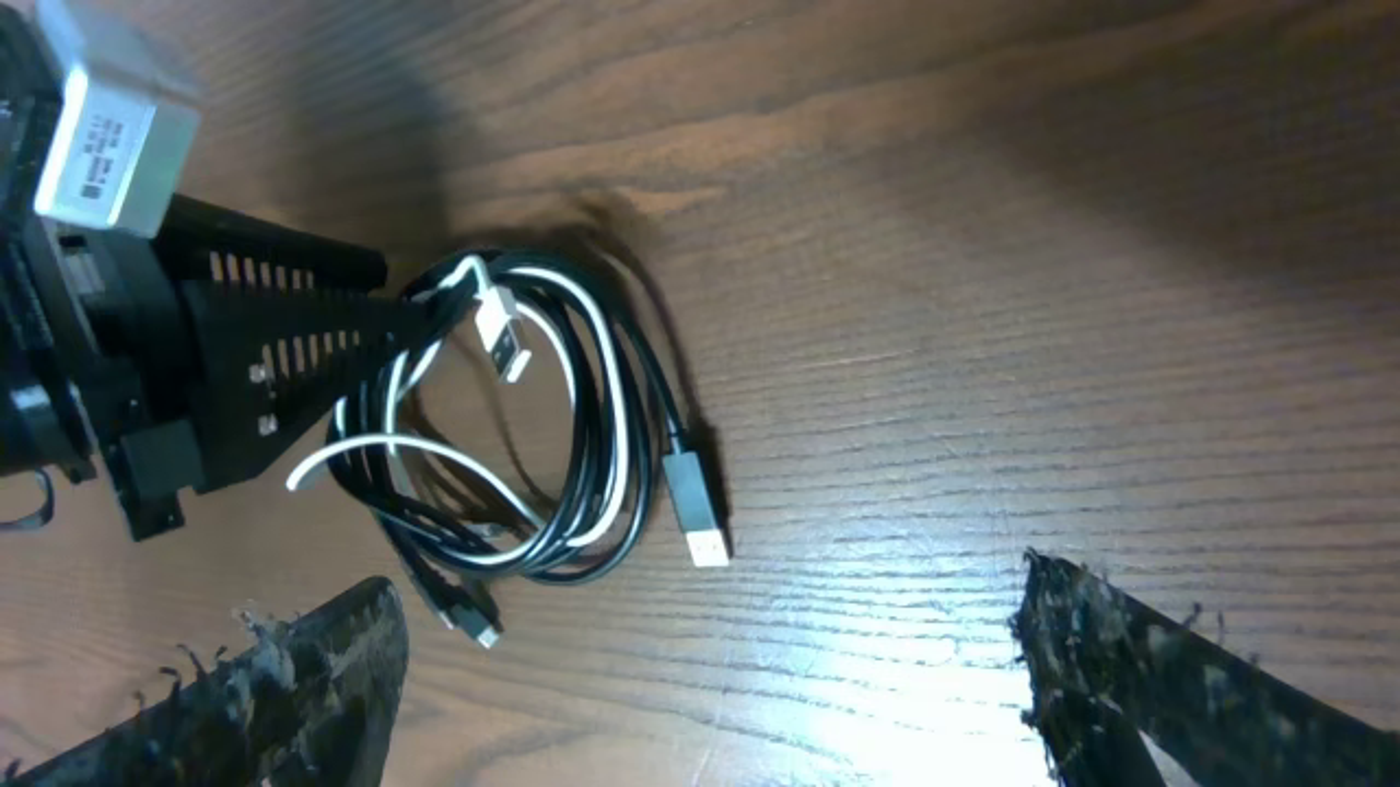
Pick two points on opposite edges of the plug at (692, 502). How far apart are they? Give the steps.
Actual span ≈ 4.0 cm
Opposite edges: (676, 453), (714, 568)
Span in the image = sqrt((714 - 676)^2 + (568 - 453)^2) = 121 px
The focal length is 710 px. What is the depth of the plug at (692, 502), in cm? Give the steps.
Depth = focal length * actual span / span in the image = 710 * 4.0 / 121 = 23.5 cm
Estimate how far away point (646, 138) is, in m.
0.23
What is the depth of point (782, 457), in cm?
21.8
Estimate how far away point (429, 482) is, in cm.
28.9
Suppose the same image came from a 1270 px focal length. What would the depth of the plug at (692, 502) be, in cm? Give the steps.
Depth = focal length * actual span / span in the image = 1270 * 4.0 / 121 = 42.0 cm
